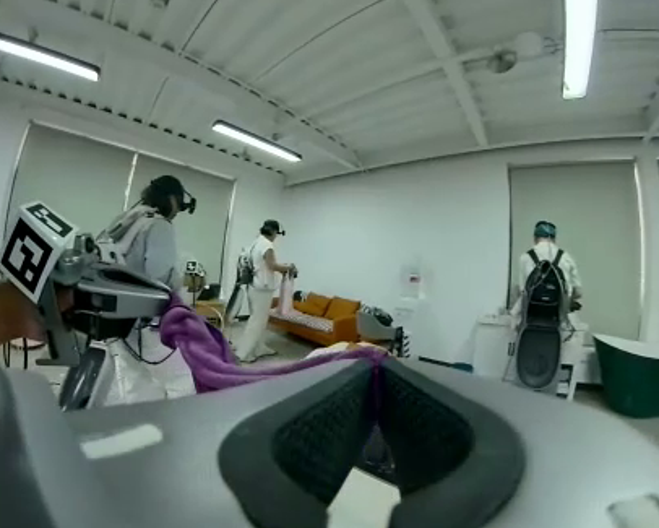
<question>Find the depth of the orange sofa. Use m. No need to be exact.</question>
<answer>Depth: 3.9 m.</answer>
<question>I'd like the distance from the camera to pixel (325, 169). Use m. No need to be exact.</question>
<answer>Approximately 4.2 m.</answer>
<question>Can you tell how far pixel (304, 221) is from the camera, in m? No need to be exact.</question>
<answer>4.7 m or so.</answer>
